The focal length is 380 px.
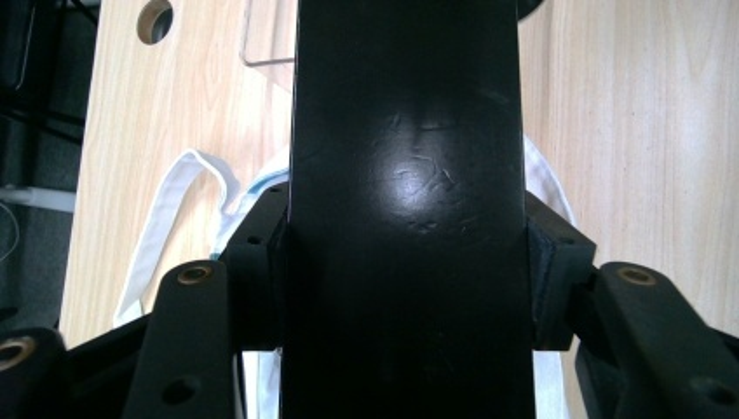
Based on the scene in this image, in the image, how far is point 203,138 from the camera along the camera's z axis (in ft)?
1.149

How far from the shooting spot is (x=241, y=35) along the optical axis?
0.345m

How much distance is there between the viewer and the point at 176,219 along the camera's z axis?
1.152ft

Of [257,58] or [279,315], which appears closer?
[279,315]

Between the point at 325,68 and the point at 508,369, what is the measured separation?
0.078 m

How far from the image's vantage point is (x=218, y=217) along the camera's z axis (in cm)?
22.0

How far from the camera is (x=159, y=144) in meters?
0.368

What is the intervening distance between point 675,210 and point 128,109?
472 mm

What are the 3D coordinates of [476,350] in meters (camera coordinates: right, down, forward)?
(0.023, 0.030, 0.081)

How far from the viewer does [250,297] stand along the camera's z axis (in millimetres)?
78

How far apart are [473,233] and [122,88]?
437mm

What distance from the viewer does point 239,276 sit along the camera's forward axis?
77mm

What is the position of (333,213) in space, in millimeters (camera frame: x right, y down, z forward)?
(-8, 1, 85)

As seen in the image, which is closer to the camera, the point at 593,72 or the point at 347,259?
the point at 347,259

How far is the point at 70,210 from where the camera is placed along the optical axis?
1.291 meters

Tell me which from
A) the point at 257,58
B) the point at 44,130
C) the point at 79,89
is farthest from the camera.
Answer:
the point at 79,89

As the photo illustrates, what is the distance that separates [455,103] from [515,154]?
0.018 metres

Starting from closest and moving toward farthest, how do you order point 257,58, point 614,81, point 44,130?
point 614,81 < point 257,58 < point 44,130

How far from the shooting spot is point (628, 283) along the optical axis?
6.9 centimetres

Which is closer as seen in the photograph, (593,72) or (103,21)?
(593,72)

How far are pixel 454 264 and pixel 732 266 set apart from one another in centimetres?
22.9

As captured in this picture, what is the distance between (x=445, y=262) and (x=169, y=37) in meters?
0.407

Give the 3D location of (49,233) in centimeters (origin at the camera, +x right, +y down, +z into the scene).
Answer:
(-114.6, 8.4, 134.6)
